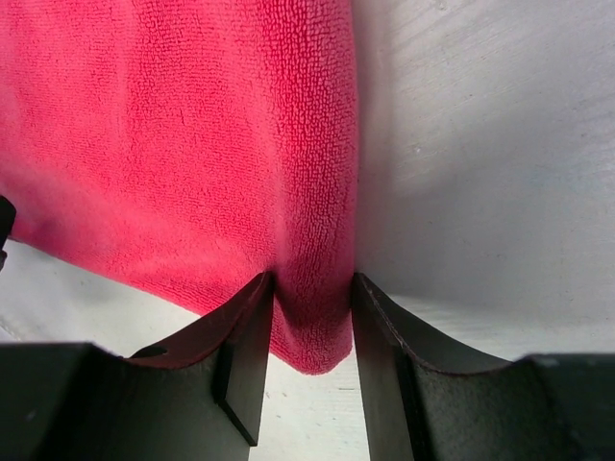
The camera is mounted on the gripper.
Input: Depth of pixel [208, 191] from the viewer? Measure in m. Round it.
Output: Roughly 0.15 meters.
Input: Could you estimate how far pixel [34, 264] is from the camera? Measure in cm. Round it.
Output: Roughly 30 centimeters.
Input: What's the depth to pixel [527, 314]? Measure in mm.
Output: Roughly 126 millimeters.
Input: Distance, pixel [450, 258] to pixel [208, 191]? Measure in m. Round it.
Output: Roughly 0.09 meters.
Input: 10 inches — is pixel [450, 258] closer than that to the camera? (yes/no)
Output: Yes.
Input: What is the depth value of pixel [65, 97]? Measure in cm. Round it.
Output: Roughly 16 centimeters.
